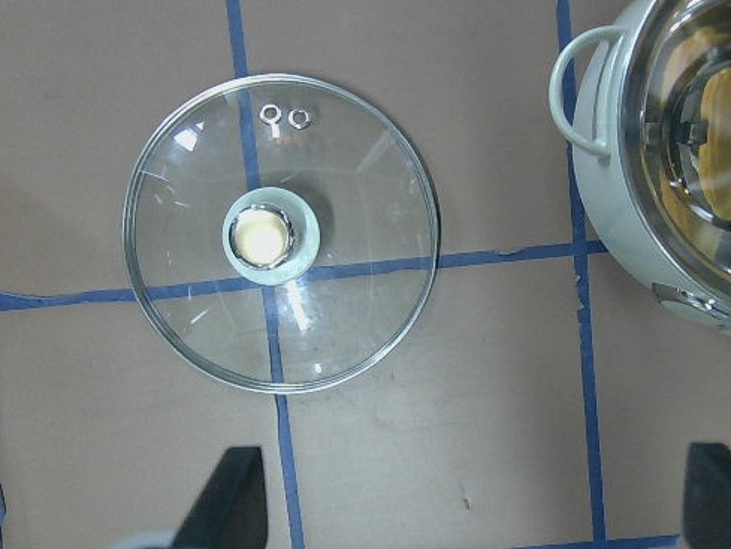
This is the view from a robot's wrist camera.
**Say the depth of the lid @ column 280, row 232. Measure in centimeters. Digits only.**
46.9

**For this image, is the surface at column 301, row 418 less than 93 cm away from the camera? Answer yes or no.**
yes

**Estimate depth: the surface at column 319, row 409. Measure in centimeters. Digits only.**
54.6

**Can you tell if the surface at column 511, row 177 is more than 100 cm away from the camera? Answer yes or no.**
no

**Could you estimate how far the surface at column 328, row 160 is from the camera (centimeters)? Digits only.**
52.9

